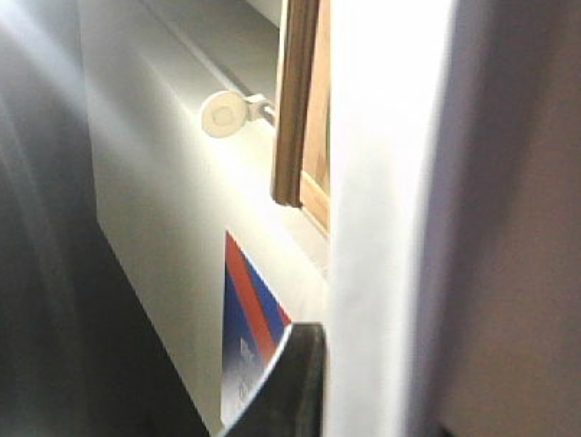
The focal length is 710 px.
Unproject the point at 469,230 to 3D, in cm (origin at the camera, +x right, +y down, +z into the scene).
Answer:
(2.8, 0.2, 11.0)

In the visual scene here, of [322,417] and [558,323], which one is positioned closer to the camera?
[322,417]

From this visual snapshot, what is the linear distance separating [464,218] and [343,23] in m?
0.035

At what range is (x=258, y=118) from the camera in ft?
4.331

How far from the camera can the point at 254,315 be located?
1.410 meters

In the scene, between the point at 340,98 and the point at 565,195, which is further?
the point at 565,195

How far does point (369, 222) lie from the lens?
93mm

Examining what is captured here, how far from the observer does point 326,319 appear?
107mm

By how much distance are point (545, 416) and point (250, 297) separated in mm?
1292

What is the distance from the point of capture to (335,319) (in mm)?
103

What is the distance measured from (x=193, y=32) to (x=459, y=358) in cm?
173.8

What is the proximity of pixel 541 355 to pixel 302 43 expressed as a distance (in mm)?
885

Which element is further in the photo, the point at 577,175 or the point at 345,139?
the point at 577,175

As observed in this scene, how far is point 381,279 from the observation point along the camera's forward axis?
9.4 cm

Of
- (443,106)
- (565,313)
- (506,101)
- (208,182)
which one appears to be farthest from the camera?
(208,182)

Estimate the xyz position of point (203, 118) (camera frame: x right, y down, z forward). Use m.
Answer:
(-0.152, -0.176, 1.262)

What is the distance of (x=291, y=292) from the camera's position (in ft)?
3.988

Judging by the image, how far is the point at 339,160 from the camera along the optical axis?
0.094m

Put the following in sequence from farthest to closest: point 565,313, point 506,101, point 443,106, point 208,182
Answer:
point 208,182 → point 565,313 → point 506,101 → point 443,106

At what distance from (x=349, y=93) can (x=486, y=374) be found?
5.3 cm

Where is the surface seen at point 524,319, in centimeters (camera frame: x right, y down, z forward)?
(4.2, 1.8, 12.8)

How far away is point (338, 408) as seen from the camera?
98 millimetres
